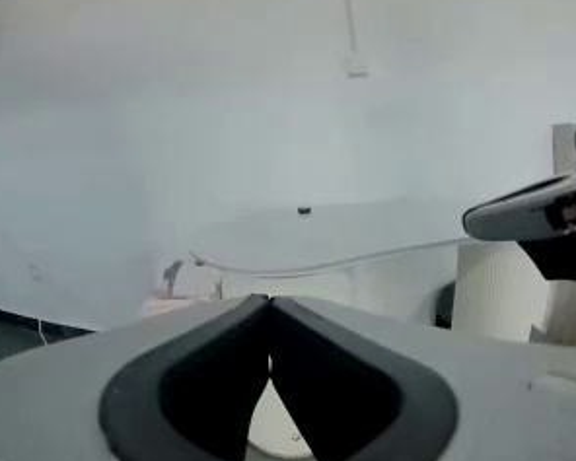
If I'm looking through this camera, how far away is the surface at (209, 61)? 109.7 centimeters
distance camera the surface at (427, 141) 117.9 centimeters
Quick one: depth of the surface at (355, 16)? 103.9 centimeters
Measure the straight-line distance from the surface at (209, 61) to the surface at (403, 90). 86.7 centimeters
depth from camera for the surface at (403, 90) 112.4 centimeters
Tell me the distance from the viewpoint to the surface at (522, 69). 108.1 centimeters
Depth to the surface at (263, 205), please. 125.7 centimeters
Estimate the distance from the camera to the surface at (14, 96). 113.1 centimeters
